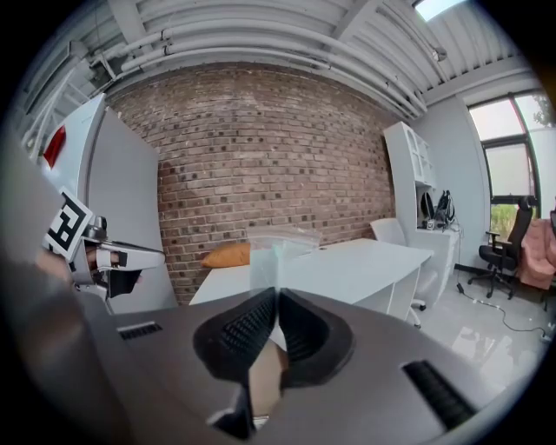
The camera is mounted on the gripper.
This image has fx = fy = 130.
How far away from the viewer does the spot at 224,132 sit?
A. 77 centimetres
B. 48 centimetres
-> A
Compute the depth of the spot at 175,275 in camera coordinates.
A. 112 centimetres
B. 74 centimetres
-> B
Would you say the spot at 347,295 is behind the spot at 338,211, depth-wise, from the camera's view?
A. Yes
B. No
-> B
depth check: the spot at 248,169 vs the spot at 294,272, which is farther
A. the spot at 294,272
B. the spot at 248,169
-> B
What's the depth to the spot at 200,196?
A. 141 centimetres
B. 76 centimetres
-> B
